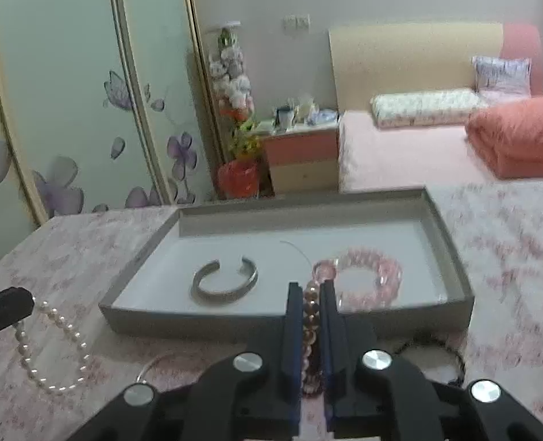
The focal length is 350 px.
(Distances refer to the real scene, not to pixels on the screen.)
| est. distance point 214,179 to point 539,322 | 234 cm. |
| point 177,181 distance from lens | 194 cm. |
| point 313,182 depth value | 216 cm. |
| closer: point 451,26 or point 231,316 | Point 231,316. |
